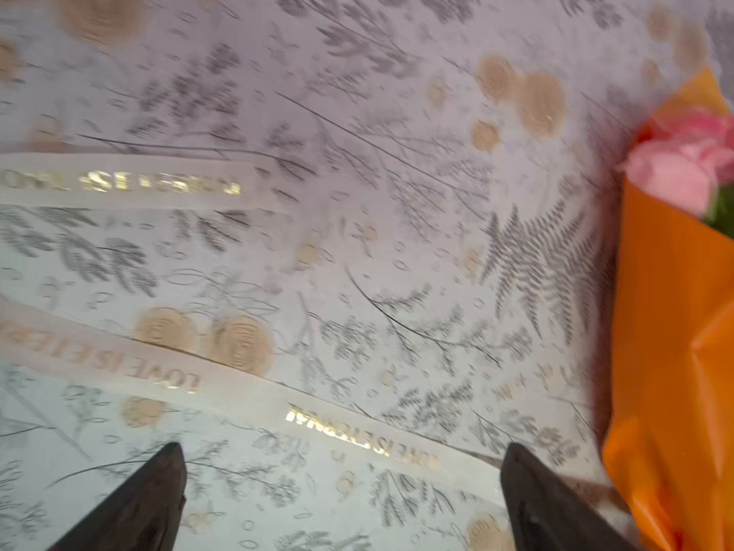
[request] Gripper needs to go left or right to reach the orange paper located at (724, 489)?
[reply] right
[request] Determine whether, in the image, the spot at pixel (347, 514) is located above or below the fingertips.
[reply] below
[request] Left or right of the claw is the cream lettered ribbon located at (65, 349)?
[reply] left
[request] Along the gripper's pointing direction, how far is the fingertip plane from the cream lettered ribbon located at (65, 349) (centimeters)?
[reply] 7.7 centimeters
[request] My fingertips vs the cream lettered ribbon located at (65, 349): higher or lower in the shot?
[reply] lower
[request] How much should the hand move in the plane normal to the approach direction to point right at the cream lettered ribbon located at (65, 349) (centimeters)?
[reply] left by 14.0 centimeters / down by 2.5 centimeters
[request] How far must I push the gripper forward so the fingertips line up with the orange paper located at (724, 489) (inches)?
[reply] 2.4 inches
